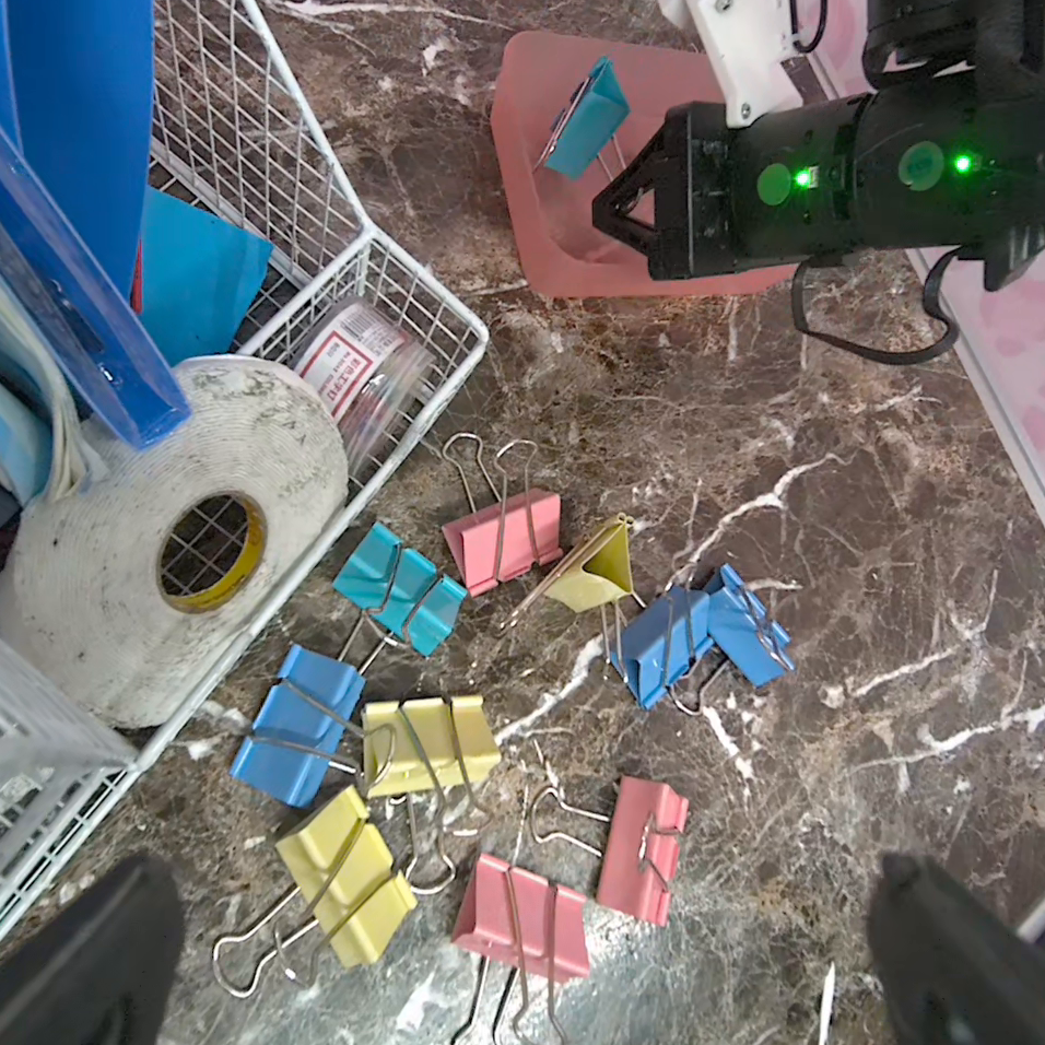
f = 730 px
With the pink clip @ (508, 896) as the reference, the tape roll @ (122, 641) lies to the left in the picture.
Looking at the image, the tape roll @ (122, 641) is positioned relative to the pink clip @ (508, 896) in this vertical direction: up.
